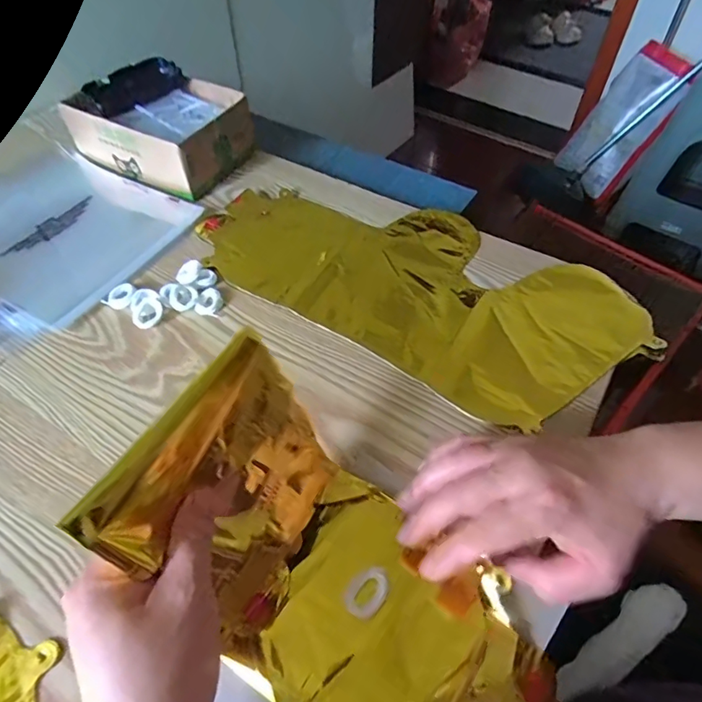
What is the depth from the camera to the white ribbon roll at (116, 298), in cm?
46.2
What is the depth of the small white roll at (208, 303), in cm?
45.9
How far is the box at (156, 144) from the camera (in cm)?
60.0
